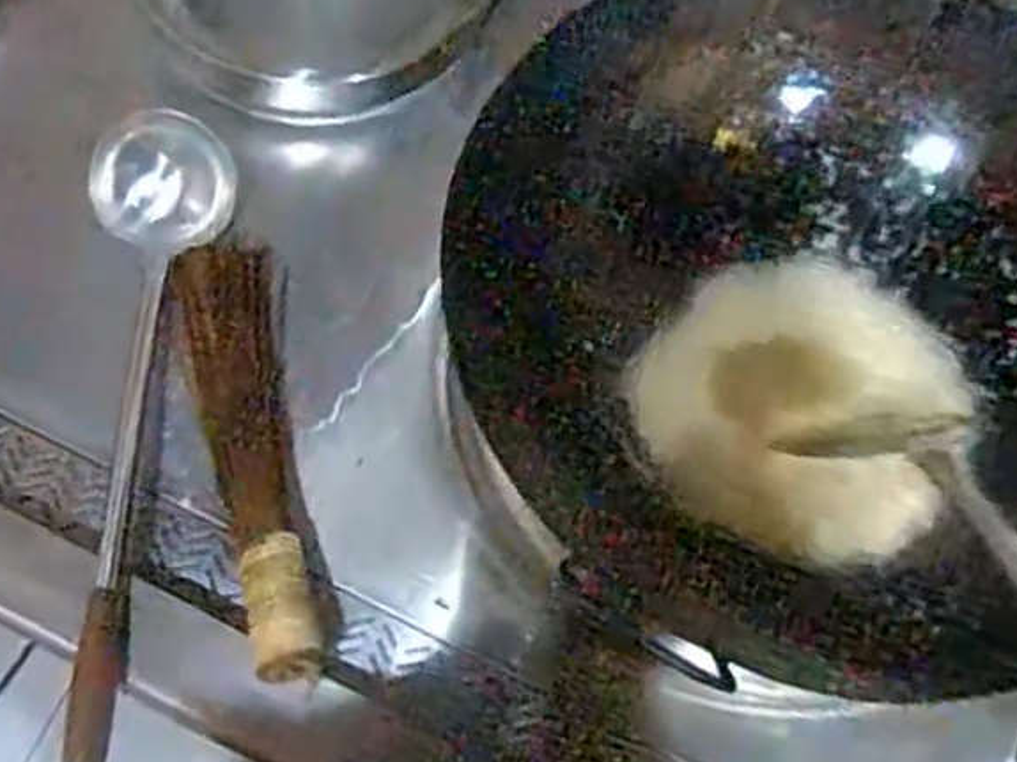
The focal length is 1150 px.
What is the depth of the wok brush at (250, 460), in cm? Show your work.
Opposite edges: (213, 241), (281, 685)
True span across the view ≈ 31.3 cm
Span in pixels = √((281 - 213)² + (685 - 241)²) = 449 px
Depth = focal length × true span / span in pixels = 1150 × 31.3 / 449 = 80.2 cm
